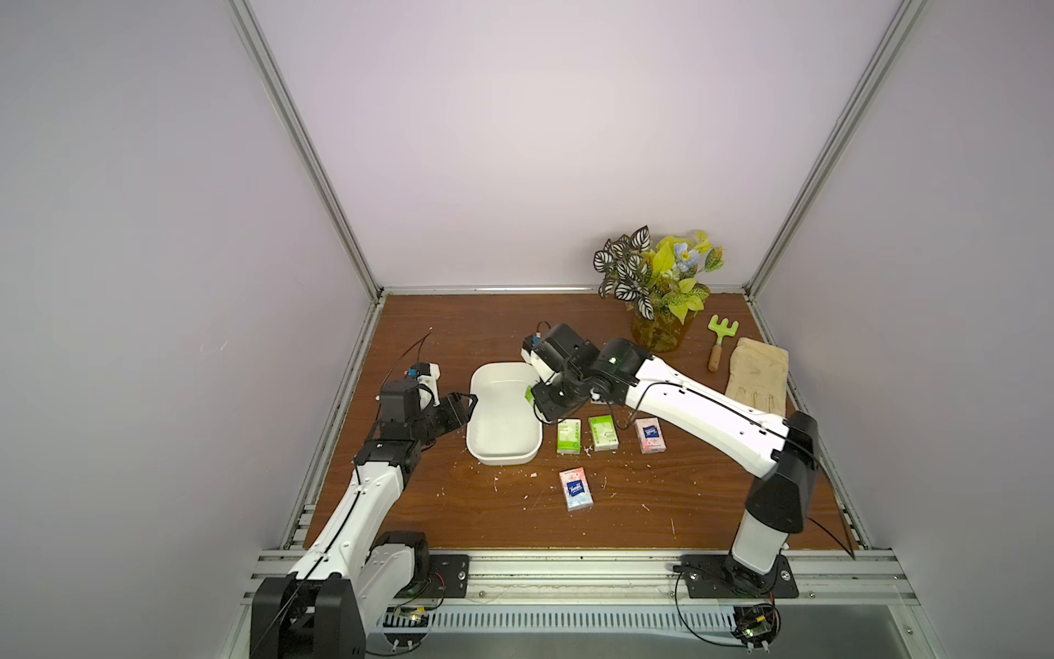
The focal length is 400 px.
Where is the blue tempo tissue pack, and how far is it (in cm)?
(577, 492), 82.5 cm
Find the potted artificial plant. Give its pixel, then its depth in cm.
(661, 287), 93.2 cm
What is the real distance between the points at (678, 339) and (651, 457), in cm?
35.5
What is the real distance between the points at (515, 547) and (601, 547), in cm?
16.9
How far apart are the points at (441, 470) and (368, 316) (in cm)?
59.4
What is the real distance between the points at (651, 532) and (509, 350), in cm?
55.7
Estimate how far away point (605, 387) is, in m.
0.52
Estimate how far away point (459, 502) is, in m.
0.84
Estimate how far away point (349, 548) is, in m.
0.45
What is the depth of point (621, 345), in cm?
54.9
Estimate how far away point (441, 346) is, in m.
1.11
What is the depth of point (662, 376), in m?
0.51
